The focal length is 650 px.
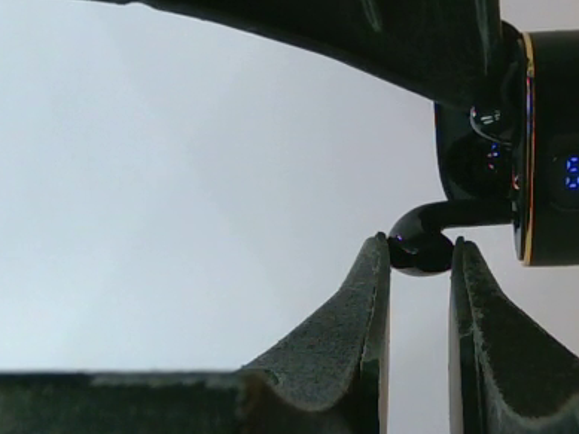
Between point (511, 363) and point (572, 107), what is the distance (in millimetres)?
61

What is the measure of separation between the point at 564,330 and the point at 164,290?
0.406 m

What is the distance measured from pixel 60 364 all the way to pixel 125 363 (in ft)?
0.217

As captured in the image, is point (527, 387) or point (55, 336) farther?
point (55, 336)

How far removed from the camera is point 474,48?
0.419ft

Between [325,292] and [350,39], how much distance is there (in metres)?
0.546

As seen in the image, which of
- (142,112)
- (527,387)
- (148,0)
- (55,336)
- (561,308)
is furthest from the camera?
(55,336)

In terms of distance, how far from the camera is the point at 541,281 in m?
0.622

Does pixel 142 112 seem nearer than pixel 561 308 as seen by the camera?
No

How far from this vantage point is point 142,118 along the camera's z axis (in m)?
0.670

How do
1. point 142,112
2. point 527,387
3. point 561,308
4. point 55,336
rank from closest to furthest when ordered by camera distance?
point 527,387 < point 561,308 < point 142,112 < point 55,336

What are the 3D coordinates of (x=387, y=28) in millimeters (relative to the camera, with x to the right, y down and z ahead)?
(19, -37, 124)

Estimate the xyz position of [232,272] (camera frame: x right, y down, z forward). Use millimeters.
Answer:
(-52, 55, 674)

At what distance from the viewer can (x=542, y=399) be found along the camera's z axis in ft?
0.211

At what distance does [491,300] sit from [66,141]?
64.1 centimetres

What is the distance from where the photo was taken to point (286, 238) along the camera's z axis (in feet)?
2.167

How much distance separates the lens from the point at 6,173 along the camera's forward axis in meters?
0.701

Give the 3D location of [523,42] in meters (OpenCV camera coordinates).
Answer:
(0.046, -0.035, 0.119)

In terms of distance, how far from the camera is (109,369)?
708mm

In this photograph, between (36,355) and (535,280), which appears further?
(36,355)

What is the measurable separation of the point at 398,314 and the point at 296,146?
19.8cm

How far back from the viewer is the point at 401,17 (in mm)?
122

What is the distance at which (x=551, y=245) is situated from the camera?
5.12 inches
